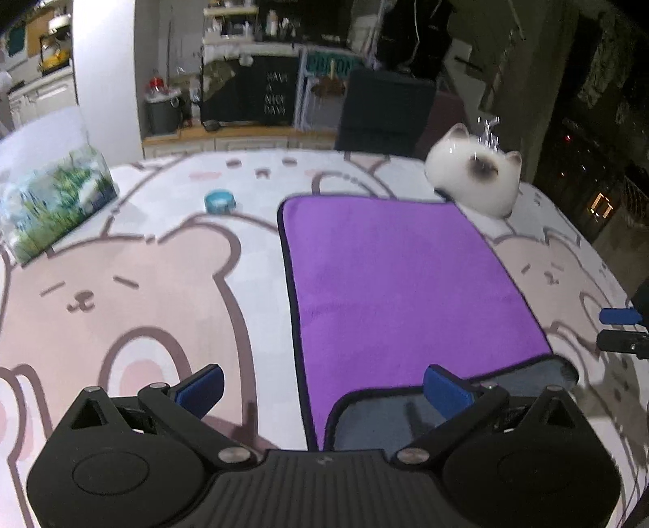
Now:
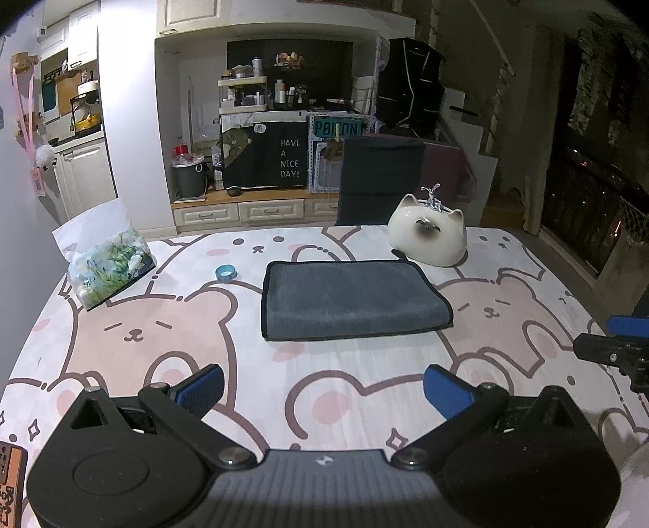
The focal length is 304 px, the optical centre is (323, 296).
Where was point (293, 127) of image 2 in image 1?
[283, 62]
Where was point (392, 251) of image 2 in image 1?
[435, 191]
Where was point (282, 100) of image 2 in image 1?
[273, 33]
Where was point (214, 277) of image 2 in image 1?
[202, 208]
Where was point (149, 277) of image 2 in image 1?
[107, 211]
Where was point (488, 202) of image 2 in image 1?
hidden
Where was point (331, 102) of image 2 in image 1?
[326, 39]
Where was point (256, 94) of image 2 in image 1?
[246, 25]
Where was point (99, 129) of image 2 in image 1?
[68, 64]
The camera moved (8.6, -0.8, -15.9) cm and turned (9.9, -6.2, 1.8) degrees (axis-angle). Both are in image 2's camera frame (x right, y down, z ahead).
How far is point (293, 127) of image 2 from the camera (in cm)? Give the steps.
Match in image 1: (283, 62)
Lens distortion: too large to triangulate
Estimated depth ≈ 181.0 cm
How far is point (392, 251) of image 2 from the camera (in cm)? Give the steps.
Match in image 1: (435, 191)
Lens distortion: too large to triangulate
Estimated depth ≈ 62.2 cm
